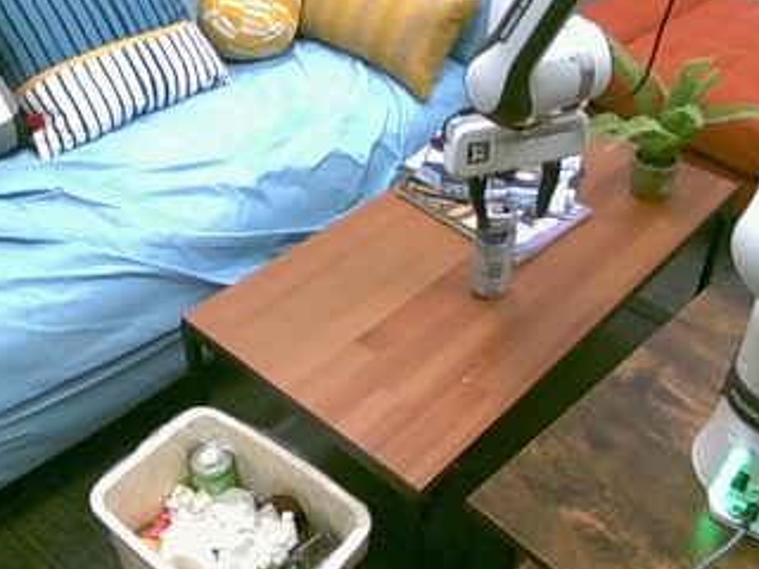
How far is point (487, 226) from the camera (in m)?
1.302
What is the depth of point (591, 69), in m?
1.069
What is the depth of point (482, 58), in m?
1.045
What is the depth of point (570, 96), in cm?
107.3
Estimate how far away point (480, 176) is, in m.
1.254
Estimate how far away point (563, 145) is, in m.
1.259
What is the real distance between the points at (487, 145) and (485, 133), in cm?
2.1
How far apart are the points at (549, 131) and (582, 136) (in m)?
0.050
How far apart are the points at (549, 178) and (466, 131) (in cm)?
16.1
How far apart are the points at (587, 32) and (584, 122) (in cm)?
18.7
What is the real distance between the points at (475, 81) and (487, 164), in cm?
20.5
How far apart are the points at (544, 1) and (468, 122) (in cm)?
28.5
